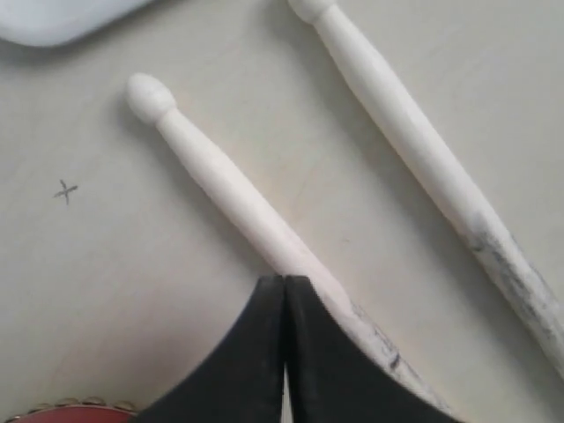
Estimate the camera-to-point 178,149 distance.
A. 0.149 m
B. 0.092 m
A.
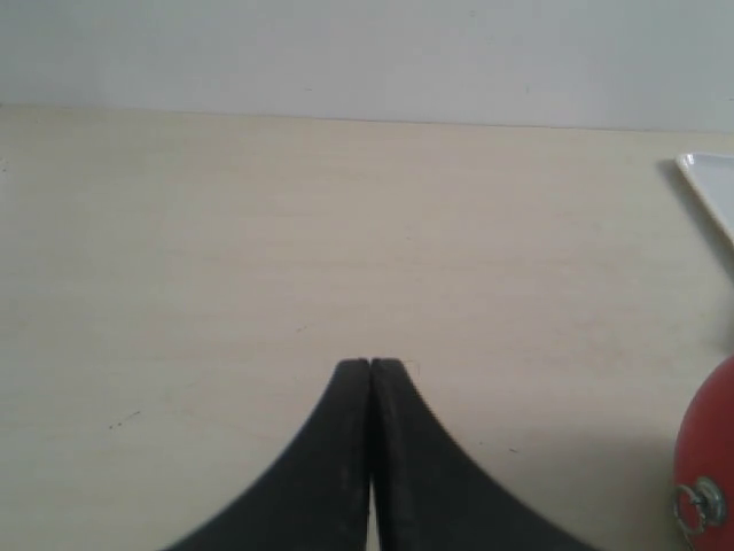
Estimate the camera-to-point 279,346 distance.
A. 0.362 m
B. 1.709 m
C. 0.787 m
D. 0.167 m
A.
